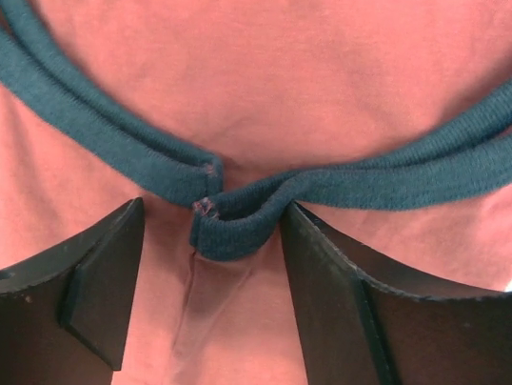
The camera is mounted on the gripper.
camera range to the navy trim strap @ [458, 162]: 11.8 cm
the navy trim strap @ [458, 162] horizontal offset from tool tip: right by 7.9 cm
